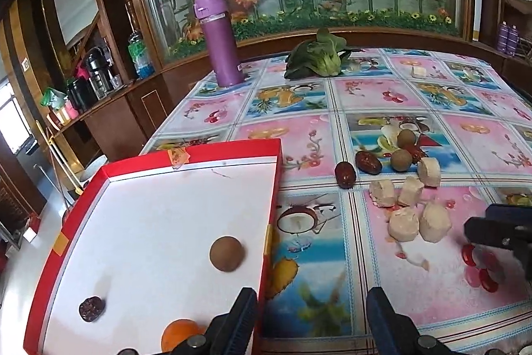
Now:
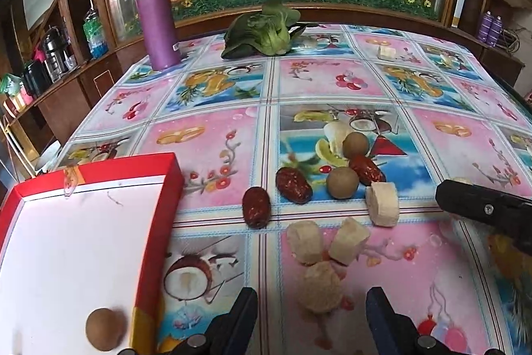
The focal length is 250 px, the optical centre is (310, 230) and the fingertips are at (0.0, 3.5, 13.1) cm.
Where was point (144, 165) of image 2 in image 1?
[254, 147]
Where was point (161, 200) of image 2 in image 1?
[277, 166]
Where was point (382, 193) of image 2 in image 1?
[429, 163]
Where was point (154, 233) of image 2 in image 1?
[274, 190]
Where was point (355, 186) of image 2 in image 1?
[410, 163]
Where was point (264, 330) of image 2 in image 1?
[359, 248]
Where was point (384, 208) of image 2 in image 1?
[431, 171]
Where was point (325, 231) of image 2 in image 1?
[395, 188]
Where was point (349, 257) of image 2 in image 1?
[412, 204]
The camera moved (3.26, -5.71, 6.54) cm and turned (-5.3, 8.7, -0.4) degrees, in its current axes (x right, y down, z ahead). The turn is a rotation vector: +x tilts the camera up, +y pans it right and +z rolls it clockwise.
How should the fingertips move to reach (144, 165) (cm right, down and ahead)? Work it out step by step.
Match in image 1: (254, 147)
Lens distortion: too large to triangulate
Depth ≈ 15.7 cm
Right of the camera ≈ -12.8 cm
Down from the camera ≈ -5.0 cm
Offset = (right, down, depth) - fingertips = (-12.8, -5.0, 15.7) - (0.0, 3.5, 13.1) = (-12.8, -8.5, 2.6) cm
Between the fingers? no
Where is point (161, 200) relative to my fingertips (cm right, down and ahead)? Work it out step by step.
Match in image 1: (277, 166)
Lens distortion: too large to triangulate
Depth ≈ 13.5 cm
Right of the camera ≈ -9.3 cm
Down from the camera ≈ -1.9 cm
Offset = (right, down, depth) - fingertips = (-9.3, -1.9, 13.5) - (0.0, 3.5, 13.1) = (-9.3, -5.4, 0.4) cm
Between the fingers? no
